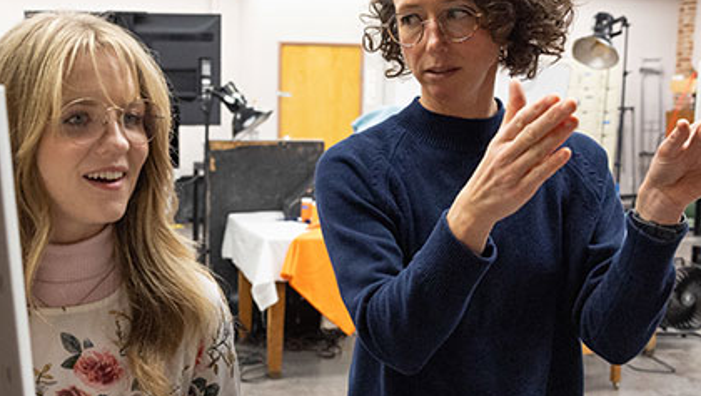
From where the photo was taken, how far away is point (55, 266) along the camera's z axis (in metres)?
1.01

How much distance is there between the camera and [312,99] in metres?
9.70

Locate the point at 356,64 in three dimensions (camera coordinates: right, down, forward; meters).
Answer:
(0.05, -1.62, 9.90)

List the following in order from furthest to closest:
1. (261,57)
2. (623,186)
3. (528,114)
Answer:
1. (623,186)
2. (261,57)
3. (528,114)

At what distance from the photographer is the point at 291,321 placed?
16.8 ft

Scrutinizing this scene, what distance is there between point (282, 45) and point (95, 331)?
8.73m

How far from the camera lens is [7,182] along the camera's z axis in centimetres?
37

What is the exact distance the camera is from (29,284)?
98cm

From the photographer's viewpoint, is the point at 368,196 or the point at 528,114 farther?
the point at 368,196

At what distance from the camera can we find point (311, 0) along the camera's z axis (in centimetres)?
956

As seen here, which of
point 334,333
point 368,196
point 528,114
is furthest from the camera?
point 334,333

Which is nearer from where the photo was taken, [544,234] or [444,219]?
[444,219]

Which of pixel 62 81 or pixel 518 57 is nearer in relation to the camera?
pixel 62 81

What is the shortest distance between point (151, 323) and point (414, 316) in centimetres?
35

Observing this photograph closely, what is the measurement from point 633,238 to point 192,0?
31.1ft

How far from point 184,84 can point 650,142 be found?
9.12 m

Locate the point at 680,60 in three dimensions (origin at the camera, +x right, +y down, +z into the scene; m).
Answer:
(4.53, -1.89, 11.84)

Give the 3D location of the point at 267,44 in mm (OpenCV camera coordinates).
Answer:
(-982, -1804, 9436)

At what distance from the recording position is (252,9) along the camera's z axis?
31.0 feet

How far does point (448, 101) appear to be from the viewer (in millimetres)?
1112

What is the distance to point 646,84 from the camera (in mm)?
11718

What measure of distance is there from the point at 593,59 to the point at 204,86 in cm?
312

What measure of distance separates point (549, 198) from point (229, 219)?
148 inches
